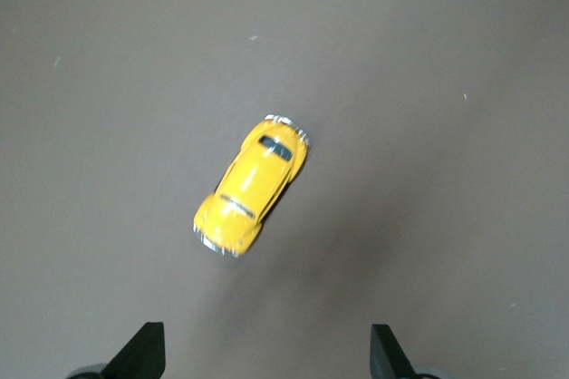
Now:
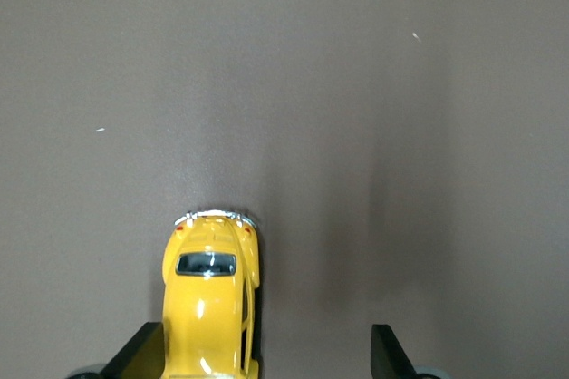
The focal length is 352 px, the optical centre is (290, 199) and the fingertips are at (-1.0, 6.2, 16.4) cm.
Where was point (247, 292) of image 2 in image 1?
[284, 181]
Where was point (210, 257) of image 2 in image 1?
[279, 145]
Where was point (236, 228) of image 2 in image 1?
[298, 140]
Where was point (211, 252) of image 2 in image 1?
[279, 141]
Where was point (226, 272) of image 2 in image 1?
[282, 159]
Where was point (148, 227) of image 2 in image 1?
[246, 108]
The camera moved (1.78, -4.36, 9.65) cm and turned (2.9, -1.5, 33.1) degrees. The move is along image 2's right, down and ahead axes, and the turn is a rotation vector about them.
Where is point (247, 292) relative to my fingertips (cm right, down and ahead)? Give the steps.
Match in image 1: (284, 181)
Lens distortion: small
Corrected for the turn = (284, 181) rotated by (-2.9, 1.5, -33.1) degrees = (289, 201)
Disparity in y = 201 - 292 = -91 px
Pixels from centre = 201 - 199 = 2 px
Depth = (focal length · move down - pixels from centre · move ahead) / disparity = (352 · (-4.36) - 2 · 9.65) / (-91) = (-1534.72 - 19.3) / (-91) = -1554.02 / (-91) = 17.1 cm
Right of the camera = (x - centre x) · depth / focal length = (247 - 290) · 17.1 / 352 = -2.1 cm
Down from the camera = (y - centre y) · depth / focal length = (292 - 199) · 17.1 / 352 = 4.5 cm
Offset = (right, down, depth) - fingertips = (-2.1, 4.5, 17.1) - (-1.0, 6.2, 16.4) = (-1.1, -1.7, 0.7) cm
Between the fingers? maybe
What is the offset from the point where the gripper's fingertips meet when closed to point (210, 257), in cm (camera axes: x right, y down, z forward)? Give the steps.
Match in image 1: (279, 145)
Lens distortion: small
Corrected for the turn = (279, 145) rotated by (-2.9, 1.5, -33.1) degrees = (265, 174)
Disparity in y = 174 - 257 = -83 px
Pixels from centre = 174 - 199 = -25 px
Depth = (focal length · move down - pixels from centre · move ahead) / disparity = (352 · (-4.36) - (-25) · 9.65) / (-83) = (-1534.72 - (-241.25)) / (-83) = -1293.47 / (-83) = 15.6 cm
Right of the camera = (x - centre x) · depth / focal length = (210 - 290) · 15.6 / 352 = -3.5 cm
Down from the camera = (y - centre y) · depth / focal length = (257 - 199) · 15.6 / 352 = 2.6 cm
Offset = (right, down, depth) - fingertips = (-3.5, 2.6, 15.6) - (-1.0, 6.2, 16.4) = (-2.5, -3.6, -0.8) cm
Between the fingers? no
